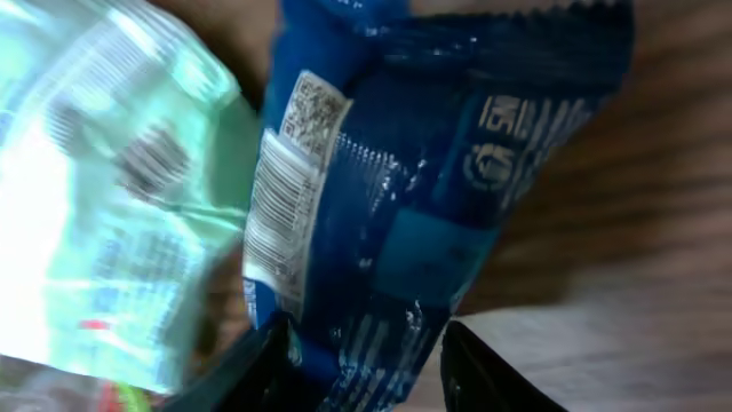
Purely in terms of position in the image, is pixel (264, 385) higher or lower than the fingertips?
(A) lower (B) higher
(A)
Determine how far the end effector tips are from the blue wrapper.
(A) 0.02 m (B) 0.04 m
(B)
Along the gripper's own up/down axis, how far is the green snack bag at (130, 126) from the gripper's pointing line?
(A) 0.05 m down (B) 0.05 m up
(B)
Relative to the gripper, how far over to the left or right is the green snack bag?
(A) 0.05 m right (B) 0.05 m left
(B)
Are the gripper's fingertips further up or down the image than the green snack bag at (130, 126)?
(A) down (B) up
(A)
